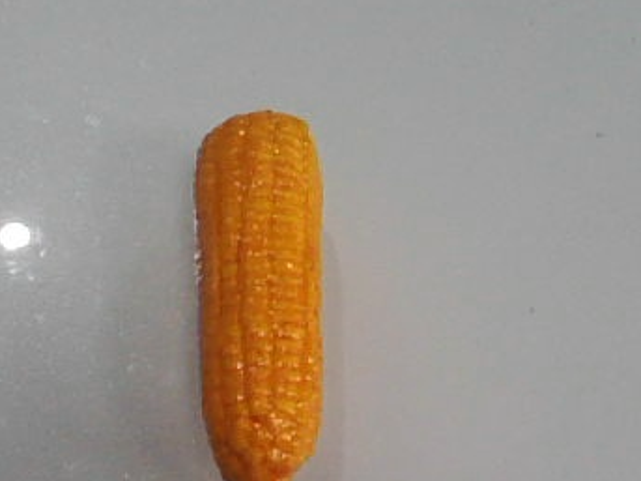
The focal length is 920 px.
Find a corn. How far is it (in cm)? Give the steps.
Location: (260, 300)
Edge pixels: (201, 310), (322, 308)
Size in the image = sqrt((322 - 201)^2 + (310 - 308)^2) = 121 px
Actual size ≈ 3.9 cm
Depth = focal length * actual size / size in the image = 920 * 3.9 / 121 = 29.7 cm
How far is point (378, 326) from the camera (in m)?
0.330
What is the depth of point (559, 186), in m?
0.356
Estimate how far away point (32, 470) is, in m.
0.308
